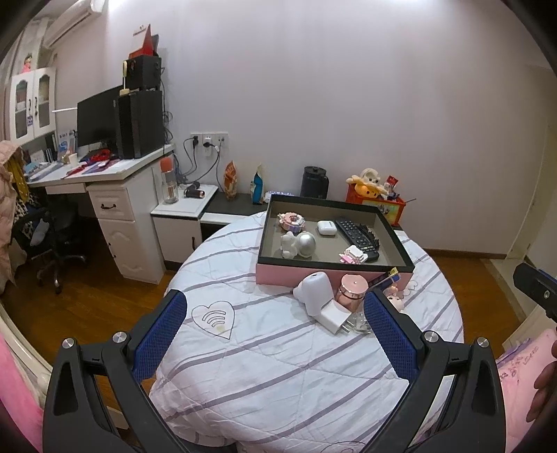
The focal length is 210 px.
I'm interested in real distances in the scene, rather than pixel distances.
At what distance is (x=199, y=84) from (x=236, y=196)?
2.478 ft

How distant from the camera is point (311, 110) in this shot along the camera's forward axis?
1.087 m

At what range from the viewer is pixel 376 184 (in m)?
1.052

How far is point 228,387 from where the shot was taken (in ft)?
0.664

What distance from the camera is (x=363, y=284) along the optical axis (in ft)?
0.994

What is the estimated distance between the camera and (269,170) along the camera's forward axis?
1.300m

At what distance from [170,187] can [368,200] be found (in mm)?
1109

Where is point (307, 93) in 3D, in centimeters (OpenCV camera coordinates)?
(19.7, -77.0, 103.2)

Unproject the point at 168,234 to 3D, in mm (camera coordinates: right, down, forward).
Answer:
(-601, 32, 1129)

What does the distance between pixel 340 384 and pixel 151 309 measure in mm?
1160

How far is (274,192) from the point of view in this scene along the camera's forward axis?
134.2 cm

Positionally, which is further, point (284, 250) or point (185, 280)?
point (284, 250)

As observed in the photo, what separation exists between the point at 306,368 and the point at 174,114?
1.425 metres

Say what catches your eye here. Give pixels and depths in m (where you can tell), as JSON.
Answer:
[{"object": "office chair", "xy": [48, 240]}, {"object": "white desk", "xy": [114, 195], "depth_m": 0.820}]

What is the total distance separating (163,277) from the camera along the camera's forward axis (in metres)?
1.244

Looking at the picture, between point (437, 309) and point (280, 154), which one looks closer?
point (437, 309)

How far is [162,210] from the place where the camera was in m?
1.070

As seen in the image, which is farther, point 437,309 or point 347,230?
point 347,230
